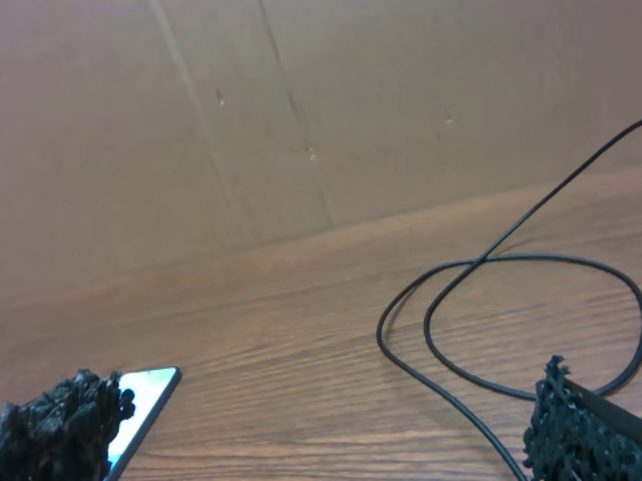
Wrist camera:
Q1. How far should you strafe to line up with the phone at column 153, row 382? Answer in a sentence.
A1. The arm's lateral step to align the jaws with the phone at column 153, row 382 is 17.9 cm left.

Q2. What forward distance along the approach axis separates the fingertips from the phone at column 153, row 382? Answer in a sentence.
A2. The fingertips would draw level with the phone at column 153, row 382 after a forward move of 26.2 cm.

